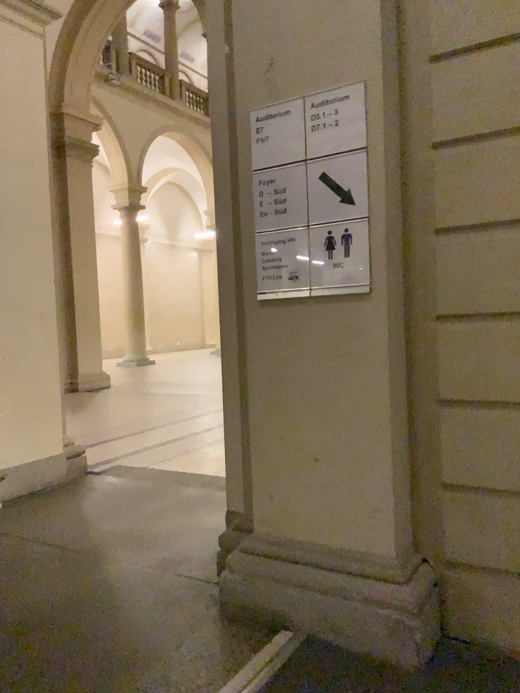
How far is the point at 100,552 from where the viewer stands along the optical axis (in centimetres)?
272

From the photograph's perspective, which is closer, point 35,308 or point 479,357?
point 479,357

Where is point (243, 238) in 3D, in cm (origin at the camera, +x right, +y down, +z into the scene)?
(-6, -43, 244)

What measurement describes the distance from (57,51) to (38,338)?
80.6 inches

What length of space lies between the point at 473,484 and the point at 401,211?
0.94 metres

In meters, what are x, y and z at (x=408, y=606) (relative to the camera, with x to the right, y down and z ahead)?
(0.47, 0.83, 1.79)

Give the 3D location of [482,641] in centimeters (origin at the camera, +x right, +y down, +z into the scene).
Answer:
(73, 100, 189)

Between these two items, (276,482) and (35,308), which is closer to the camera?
(276,482)

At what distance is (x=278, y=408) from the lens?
207cm

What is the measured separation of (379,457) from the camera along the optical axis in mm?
1890

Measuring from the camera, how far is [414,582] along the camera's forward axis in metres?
1.85

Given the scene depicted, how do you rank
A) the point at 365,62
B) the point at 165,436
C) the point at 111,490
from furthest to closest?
the point at 165,436 > the point at 111,490 > the point at 365,62

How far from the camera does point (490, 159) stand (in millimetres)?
1807

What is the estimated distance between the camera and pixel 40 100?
3865mm

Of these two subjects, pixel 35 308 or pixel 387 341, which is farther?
pixel 35 308

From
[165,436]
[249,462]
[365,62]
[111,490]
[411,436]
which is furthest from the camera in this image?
[165,436]

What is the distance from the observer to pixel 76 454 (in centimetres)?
396

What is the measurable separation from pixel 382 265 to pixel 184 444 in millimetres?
3319

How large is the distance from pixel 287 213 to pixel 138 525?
1.91m

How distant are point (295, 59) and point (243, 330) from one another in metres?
1.01

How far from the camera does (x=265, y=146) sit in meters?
2.03

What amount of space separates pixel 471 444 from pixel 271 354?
74cm

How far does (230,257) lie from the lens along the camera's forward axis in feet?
8.15
